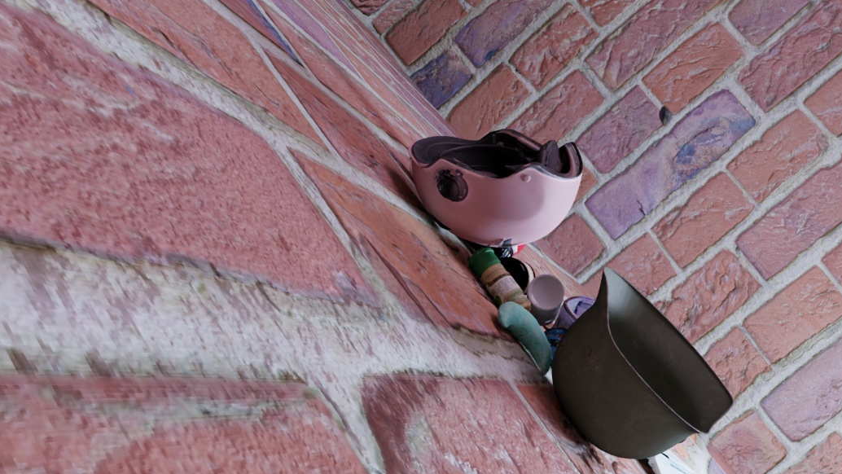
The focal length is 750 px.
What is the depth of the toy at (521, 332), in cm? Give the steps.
Edges: (500, 304), (551, 363)
Physical size ≈ 10.0 cm
Size in the image = √((551 − 500)² + (363 − 304)²) = 78 px
Distance = focal length × physical size ÷ size in the image = 750 × 10.0 ÷ 78 = 96.2 cm
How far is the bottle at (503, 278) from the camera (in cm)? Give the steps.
Edges: (481, 248), (528, 310)
Physical size ≈ 10.9 cm
Size in the image = √((528 − 481)² + (310 − 248)²) = 78 px
Distance = focal length × physical size ÷ size in the image = 750 × 10.9 ÷ 78 = 104.8 cm
